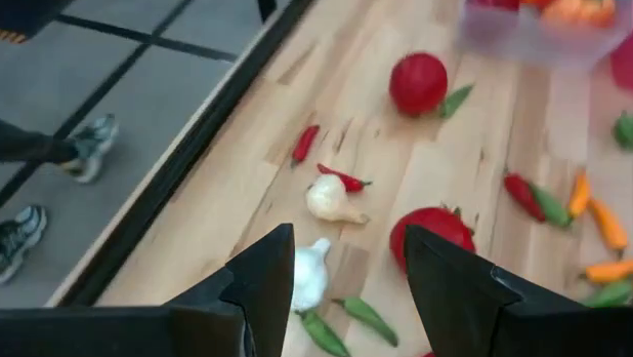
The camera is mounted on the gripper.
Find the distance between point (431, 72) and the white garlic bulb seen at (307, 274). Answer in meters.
About 0.249 m apart.
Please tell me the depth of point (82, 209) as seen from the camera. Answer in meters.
It's roughly 1.363 m from the lens.
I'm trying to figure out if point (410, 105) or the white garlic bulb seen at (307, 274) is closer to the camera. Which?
That's the white garlic bulb seen at (307, 274).
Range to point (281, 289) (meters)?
It's roughly 0.085 m from the lens.
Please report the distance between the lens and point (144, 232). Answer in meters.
Close to 0.346 m.
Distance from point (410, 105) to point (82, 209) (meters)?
It comes to 1.476 m.
